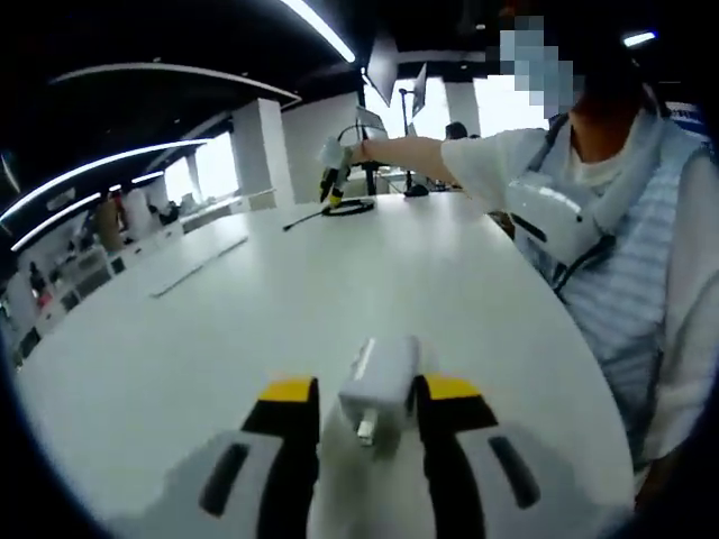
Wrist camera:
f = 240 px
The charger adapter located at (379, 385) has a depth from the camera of 9.8 cm.
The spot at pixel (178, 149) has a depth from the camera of 414.9 cm.
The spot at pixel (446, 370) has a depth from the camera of 14.5 cm.
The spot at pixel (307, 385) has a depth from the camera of 9.5 cm.
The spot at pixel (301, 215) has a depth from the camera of 74.6 cm.
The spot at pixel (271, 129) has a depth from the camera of 386.1 cm.
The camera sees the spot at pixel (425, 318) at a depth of 20.0 cm.
